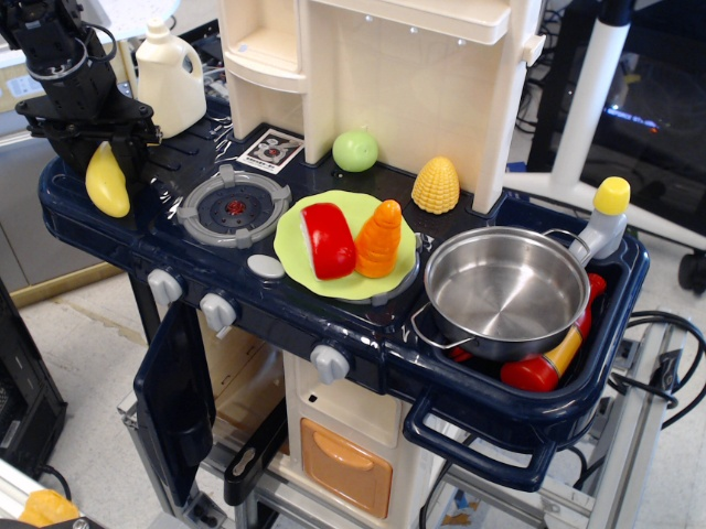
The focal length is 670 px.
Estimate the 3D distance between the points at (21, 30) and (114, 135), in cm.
9.8
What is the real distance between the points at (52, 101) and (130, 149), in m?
0.060
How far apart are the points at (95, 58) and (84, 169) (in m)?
0.098
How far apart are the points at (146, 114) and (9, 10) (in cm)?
10.3
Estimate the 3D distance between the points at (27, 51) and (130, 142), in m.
0.091
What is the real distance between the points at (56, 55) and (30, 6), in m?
0.032
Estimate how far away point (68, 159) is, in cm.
50.9
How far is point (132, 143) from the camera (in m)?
0.492
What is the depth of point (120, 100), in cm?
48.3
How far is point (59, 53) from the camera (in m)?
0.428
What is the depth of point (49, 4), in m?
0.419
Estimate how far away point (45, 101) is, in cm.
48.6
